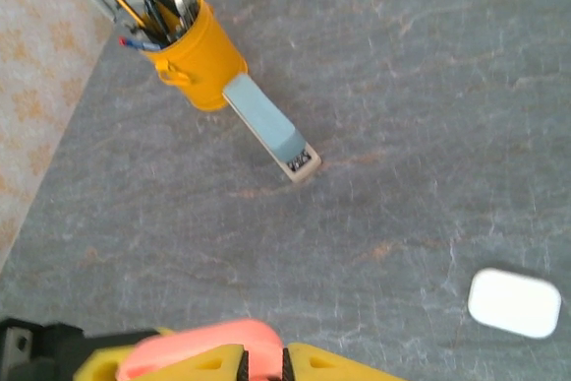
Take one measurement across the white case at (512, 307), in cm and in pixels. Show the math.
Physical size: about 4.6 cm
Edge pixels: (507, 331), (521, 274)
Size in pixels = sqrt((521 - 507)^2 + (331 - 274)^2) = 59 px
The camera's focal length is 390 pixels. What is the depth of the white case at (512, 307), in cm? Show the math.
Depth = focal length * physical size / size in pixels = 390 * 4.6 / 59 = 30.4 cm
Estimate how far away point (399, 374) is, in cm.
32.4
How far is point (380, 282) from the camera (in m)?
0.35
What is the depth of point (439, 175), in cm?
36.5
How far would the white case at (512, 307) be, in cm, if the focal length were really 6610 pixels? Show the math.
Depth = focal length * physical size / size in pixels = 6610 * 4.6 / 59 = 515.4 cm
